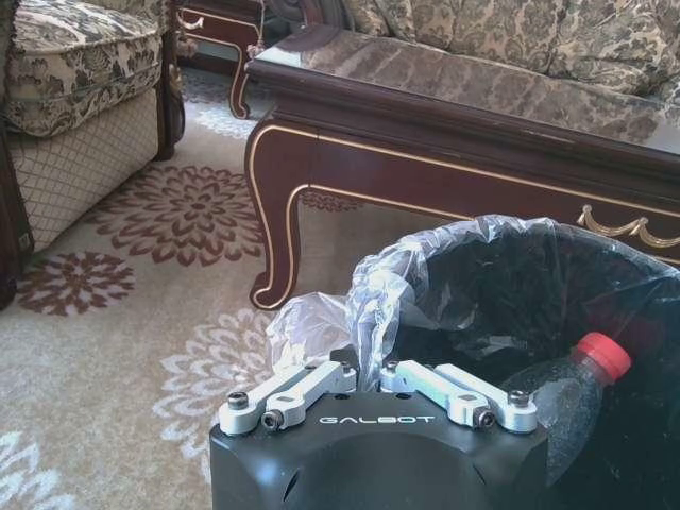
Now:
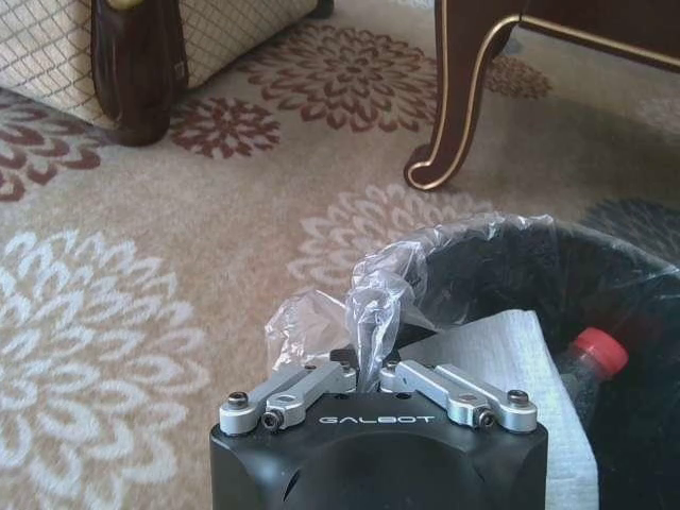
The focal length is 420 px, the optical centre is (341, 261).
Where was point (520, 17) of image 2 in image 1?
[309, 185]
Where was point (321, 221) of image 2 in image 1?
[180, 357]
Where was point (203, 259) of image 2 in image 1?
[66, 421]
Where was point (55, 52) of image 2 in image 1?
out of view
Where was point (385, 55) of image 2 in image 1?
[225, 189]
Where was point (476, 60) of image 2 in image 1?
[285, 212]
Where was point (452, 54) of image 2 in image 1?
[267, 210]
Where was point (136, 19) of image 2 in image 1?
out of view
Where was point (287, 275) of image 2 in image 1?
[153, 417]
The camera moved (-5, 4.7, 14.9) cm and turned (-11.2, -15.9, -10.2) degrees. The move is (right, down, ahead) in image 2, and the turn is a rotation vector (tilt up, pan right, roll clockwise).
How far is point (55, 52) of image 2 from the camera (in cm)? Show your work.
Same point in image 1: out of view, so can't triangulate
Depth by eye ~ 56.0 cm
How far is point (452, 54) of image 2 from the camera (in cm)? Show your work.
Same point in image 1: (267, 210)
Lens distortion: small
Corrected for the turn = (267, 210) rotated by (11.2, 15.9, 10.2) degrees = (402, 122)
Parallax in y = 122 - 54 = 68 px
Pixels from centre = 122 - 261 = -139 px
Depth = (focal length * move down - pixels from centre * move ahead) / parallax = (420 * 4.7 - (-139) * 14.9) / 68 = (1974 - (-2071.1)) / 68 = 4045.1 / 68 = 59.5 cm
